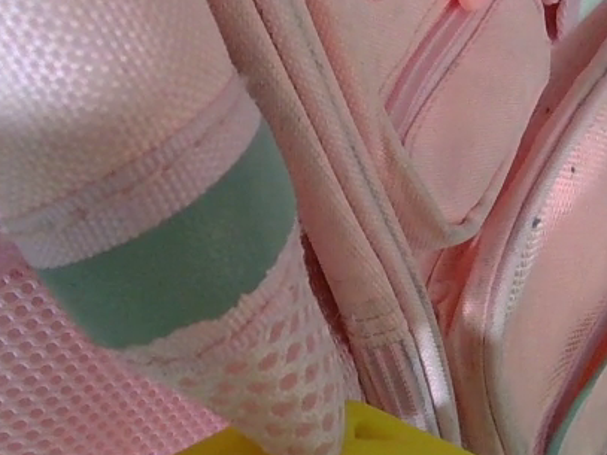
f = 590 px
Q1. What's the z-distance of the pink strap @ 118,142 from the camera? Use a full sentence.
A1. Looking through the camera, the pink strap @ 118,142 is about 0.052 m away.

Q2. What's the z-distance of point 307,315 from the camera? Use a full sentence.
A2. Looking through the camera, point 307,315 is about 0.067 m away.

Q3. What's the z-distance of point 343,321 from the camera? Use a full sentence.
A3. Looking through the camera, point 343,321 is about 0.106 m away.

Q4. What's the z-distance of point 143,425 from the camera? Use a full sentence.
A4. Looking through the camera, point 143,425 is about 0.098 m away.

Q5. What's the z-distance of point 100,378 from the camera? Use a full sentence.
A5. Looking through the camera, point 100,378 is about 0.092 m away.

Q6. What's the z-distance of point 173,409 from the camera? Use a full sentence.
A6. Looking through the camera, point 173,409 is about 0.100 m away.

